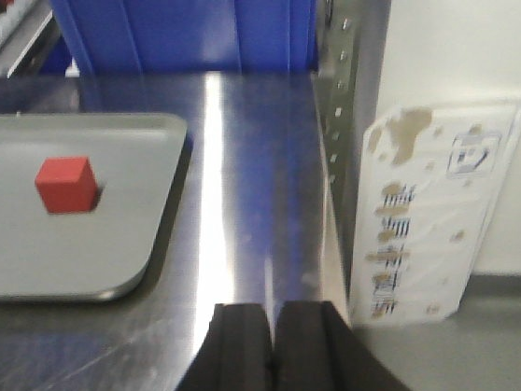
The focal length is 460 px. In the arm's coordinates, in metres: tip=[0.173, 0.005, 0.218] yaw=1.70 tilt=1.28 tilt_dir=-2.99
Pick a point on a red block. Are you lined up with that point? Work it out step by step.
Red block: pixel (65, 183)
Going straight down, the gripper lands at: (273, 323)
Gap right in the image ~ -0.169 m
Gap up in the image ~ 0.227 m
Image right, in the arm's axes = (cos(yaw), sin(yaw)) = (cos(1.70), sin(1.70)) = (-0.129, 0.992)
Image up, in the arm's axes = (-sin(yaw), cos(yaw)) = (-0.992, -0.129)
Move = gap right * image right + gap up * image up = -0.169 * (-0.129, 0.992) + 0.227 * (-0.992, -0.129) = (-0.203, -0.197) m
New position = tip + move = (0.173, 0.005) + (-0.203, -0.197) = (-0.030, -0.192) m
Length of the move = sqrt((-0.203)**2 + (-0.197)**2) = 0.283 m
Lined up (within 0.02 m)? 0.283 >= 0.02, so no
